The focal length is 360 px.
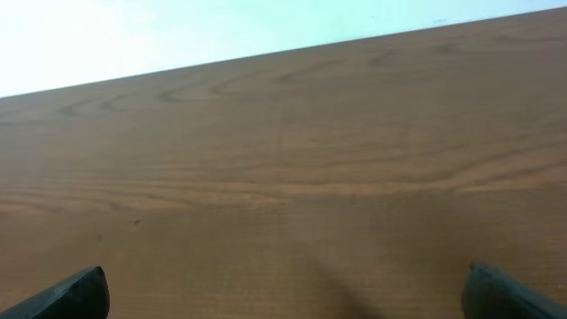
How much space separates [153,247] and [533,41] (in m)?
0.511

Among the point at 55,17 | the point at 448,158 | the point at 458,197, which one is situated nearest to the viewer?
the point at 458,197

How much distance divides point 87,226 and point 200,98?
0.248 m

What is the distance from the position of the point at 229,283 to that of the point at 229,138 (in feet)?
0.667

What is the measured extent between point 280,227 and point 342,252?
0.061 m

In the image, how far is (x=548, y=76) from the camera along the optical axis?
396mm

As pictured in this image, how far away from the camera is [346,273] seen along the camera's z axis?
0.873ft

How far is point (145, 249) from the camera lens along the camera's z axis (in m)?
0.330

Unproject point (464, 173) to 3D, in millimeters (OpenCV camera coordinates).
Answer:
(158, 13, 316)

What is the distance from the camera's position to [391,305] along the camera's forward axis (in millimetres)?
241

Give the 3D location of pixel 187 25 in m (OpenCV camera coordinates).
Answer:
(-0.161, -0.226, 0.605)

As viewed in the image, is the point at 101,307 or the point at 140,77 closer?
the point at 101,307

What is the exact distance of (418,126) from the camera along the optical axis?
38.0 cm

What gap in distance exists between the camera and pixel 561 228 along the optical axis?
25.6 centimetres

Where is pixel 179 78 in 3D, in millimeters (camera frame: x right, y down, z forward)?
(-179, -140, 622)

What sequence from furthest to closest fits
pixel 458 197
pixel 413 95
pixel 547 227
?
pixel 413 95
pixel 458 197
pixel 547 227

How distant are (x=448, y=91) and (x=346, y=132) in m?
0.132

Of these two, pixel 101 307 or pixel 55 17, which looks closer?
pixel 101 307

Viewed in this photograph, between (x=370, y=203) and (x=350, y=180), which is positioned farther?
(x=350, y=180)

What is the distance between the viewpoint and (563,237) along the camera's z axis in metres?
0.250

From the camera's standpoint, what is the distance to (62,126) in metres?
0.580

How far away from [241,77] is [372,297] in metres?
0.413

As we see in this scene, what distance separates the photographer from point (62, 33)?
65.4 centimetres
